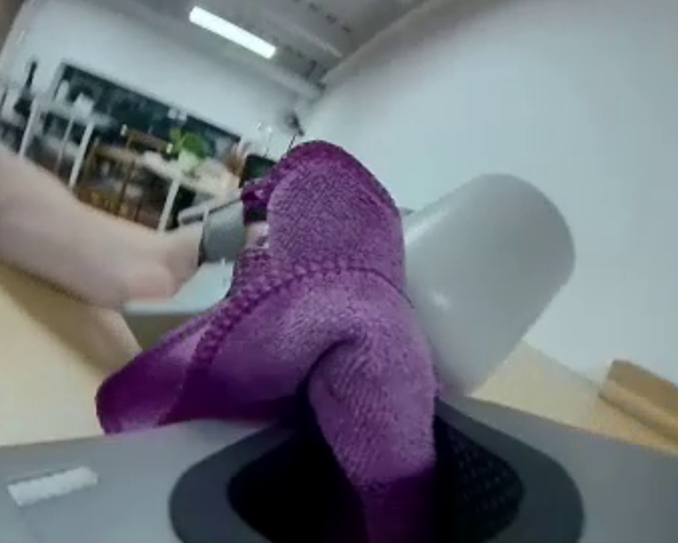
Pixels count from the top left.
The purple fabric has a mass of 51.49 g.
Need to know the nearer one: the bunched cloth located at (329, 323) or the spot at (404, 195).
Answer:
The bunched cloth located at (329, 323)
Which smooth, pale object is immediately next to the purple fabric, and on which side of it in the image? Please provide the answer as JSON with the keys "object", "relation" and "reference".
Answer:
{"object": "grey-white cylinder", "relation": "next to, on the right", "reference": "purple fabric"}
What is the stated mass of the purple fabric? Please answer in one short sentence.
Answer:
The stated mass of the purple fabric is 51.49 g.
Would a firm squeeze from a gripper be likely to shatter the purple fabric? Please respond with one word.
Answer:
No
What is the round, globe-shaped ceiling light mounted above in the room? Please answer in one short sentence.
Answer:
The visible ceiling light is not round; it is a long, straight fixture.
